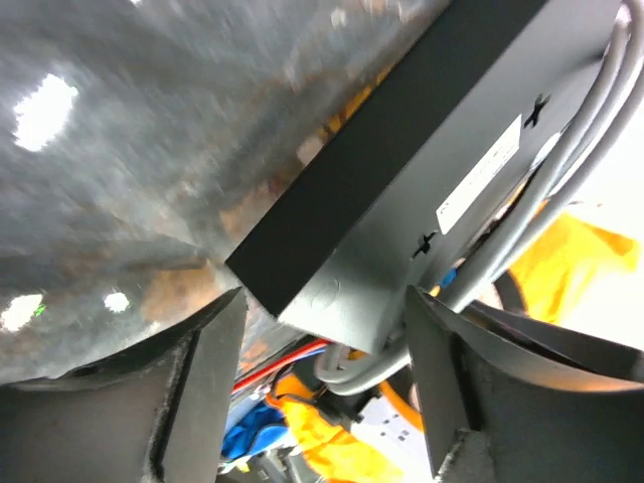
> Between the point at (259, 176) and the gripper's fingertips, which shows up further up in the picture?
In the picture, the point at (259, 176) appears further up.
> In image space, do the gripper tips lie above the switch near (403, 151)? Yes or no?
No.
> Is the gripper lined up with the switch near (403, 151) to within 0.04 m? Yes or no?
no
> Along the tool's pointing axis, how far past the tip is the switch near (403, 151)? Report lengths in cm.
Around 0.9 cm forward.
